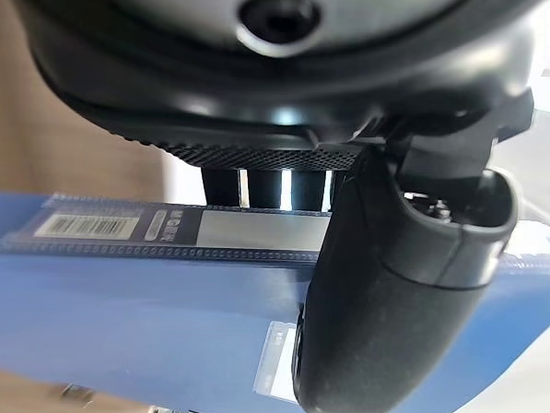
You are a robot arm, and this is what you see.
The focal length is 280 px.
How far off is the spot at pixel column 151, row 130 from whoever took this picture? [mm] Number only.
65

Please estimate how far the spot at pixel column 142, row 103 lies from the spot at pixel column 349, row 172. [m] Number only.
0.049

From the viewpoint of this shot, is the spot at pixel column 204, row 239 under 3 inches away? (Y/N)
N

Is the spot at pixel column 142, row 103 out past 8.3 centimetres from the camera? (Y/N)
N

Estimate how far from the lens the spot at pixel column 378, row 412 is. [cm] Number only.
7.8

